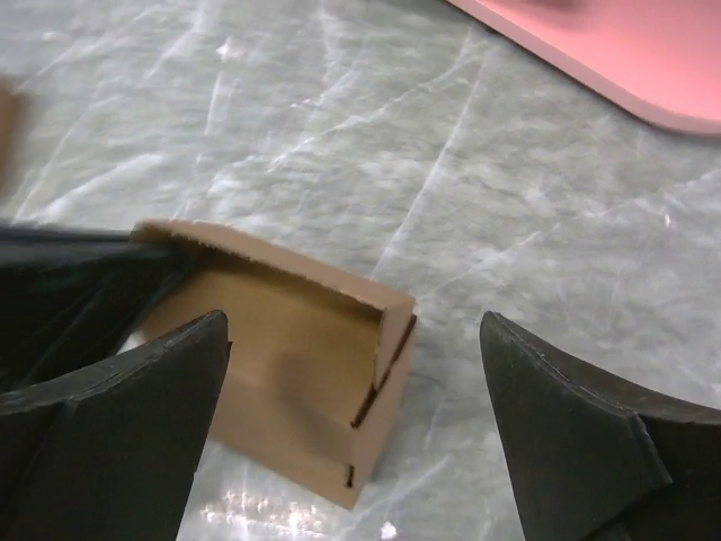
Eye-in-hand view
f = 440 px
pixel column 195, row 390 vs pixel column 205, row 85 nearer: pixel column 195, row 390
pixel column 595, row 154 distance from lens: 30.9 centimeters
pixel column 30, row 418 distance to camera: 6.4 centimeters
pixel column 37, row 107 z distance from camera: 38.4 centimeters
